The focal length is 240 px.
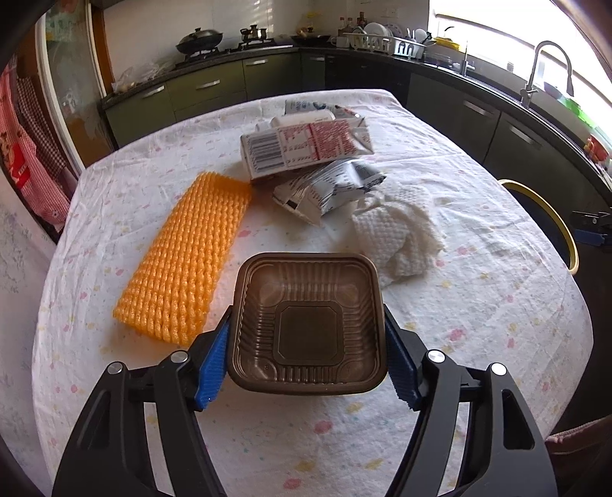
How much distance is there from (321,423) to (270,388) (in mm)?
44

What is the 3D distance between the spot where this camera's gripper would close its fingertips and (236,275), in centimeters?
5.6

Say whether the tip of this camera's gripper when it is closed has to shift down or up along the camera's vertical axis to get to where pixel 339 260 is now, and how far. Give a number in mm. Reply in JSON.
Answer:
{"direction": "up", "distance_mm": 31}

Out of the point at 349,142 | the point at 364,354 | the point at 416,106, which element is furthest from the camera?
the point at 416,106

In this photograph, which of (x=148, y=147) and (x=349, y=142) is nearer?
(x=349, y=142)

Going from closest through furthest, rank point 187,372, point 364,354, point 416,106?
point 187,372, point 364,354, point 416,106

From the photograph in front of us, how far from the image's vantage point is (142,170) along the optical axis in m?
0.264

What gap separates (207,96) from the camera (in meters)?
1.100

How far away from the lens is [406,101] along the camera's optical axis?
0.768 m

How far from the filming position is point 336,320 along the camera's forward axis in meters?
0.106

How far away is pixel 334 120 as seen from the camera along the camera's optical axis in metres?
0.176

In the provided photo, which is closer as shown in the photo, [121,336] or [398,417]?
[398,417]

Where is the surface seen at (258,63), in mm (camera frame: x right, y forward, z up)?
(-277, 1087, 1165)

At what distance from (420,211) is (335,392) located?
12.9 cm

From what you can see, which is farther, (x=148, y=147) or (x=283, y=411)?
(x=148, y=147)

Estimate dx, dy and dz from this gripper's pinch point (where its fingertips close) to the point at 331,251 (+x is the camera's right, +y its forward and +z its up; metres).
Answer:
(0.020, 0.035, 0.035)

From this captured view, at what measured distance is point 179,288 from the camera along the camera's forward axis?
12.1 centimetres

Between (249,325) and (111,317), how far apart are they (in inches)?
5.10

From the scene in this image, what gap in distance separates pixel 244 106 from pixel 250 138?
22.2cm

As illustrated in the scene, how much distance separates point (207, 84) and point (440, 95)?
1.224 m

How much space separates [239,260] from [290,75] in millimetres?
1579

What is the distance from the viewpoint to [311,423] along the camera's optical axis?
98mm

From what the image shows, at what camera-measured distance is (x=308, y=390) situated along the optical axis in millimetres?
81

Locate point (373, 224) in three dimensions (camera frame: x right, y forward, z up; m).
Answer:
(0.048, 0.154, 0.018)

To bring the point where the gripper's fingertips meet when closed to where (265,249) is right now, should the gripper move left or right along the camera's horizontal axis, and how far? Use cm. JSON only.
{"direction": "left", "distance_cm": 2.8}

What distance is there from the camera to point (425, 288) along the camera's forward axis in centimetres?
14.4

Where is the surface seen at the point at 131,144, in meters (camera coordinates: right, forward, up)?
(-0.284, 0.281, 0.178)
